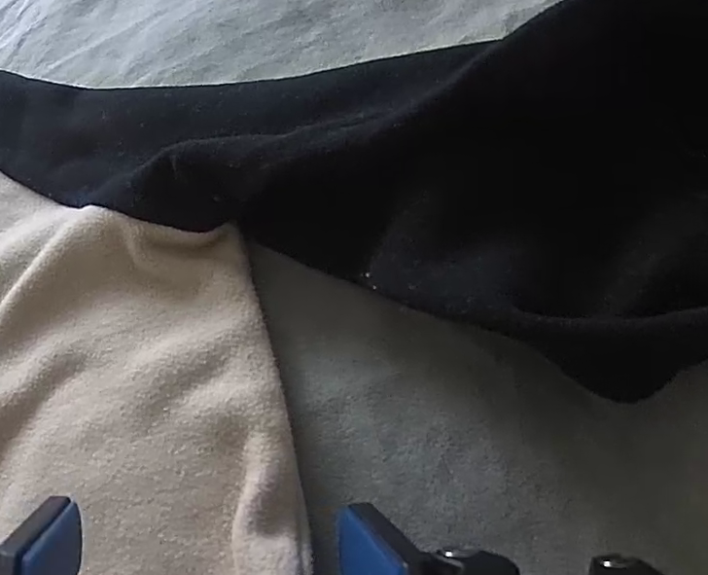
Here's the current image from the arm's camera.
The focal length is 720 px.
1. The cream bear-print sweatshirt @ (48,328) is how far from the camera, in cm? Just the number.
21.4
2. How far is the spot at (272,464) to the cream bear-print sweatshirt @ (48,328), in cm? Just the number.
9.5
3. Looking at this photo, would you say the spot at (205,12) is nearer to the camera than the spot at (7,489)? Reply YES or NO.
NO
4. What is the Euclidean distance between the spot at (205,12) and the spot at (179,453), in cm? Just the number.
21.9
5. Compared with the spot at (31,61), is the spot at (294,429) farther from the camera? Reply YES or NO.
NO
6. Estimate the camera's range to the spot at (272,464). Use cm. Just the number.
16.8
7. Find the depth of the spot at (175,319). Use cm. Just the number.
20.0
